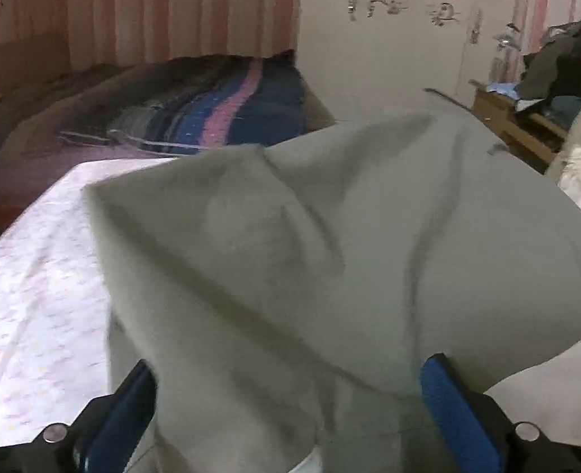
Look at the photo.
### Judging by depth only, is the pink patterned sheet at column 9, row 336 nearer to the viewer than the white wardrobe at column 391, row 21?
yes

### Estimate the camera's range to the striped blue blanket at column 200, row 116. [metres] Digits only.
1.15

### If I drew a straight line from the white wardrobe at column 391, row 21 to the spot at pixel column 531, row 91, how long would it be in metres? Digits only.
1.16

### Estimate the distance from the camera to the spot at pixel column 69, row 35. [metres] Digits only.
2.40

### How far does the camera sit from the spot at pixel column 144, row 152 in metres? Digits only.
1.10

